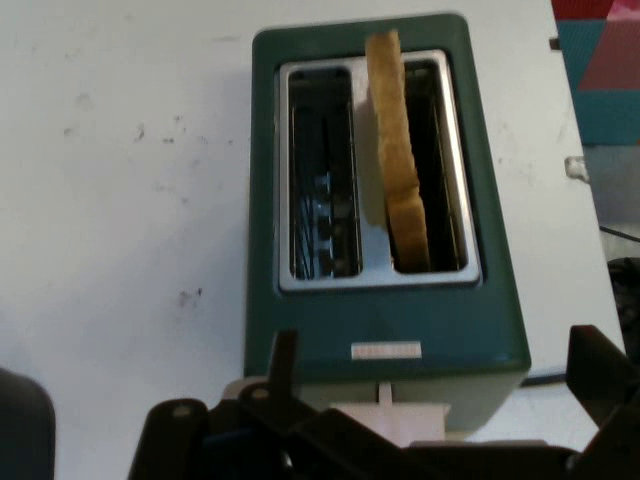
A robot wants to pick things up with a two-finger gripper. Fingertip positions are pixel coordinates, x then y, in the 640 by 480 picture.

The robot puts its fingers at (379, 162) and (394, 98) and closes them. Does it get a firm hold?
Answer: No

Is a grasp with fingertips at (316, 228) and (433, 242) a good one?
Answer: No

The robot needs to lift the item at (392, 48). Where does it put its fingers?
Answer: [[347, 135], [427, 123]]

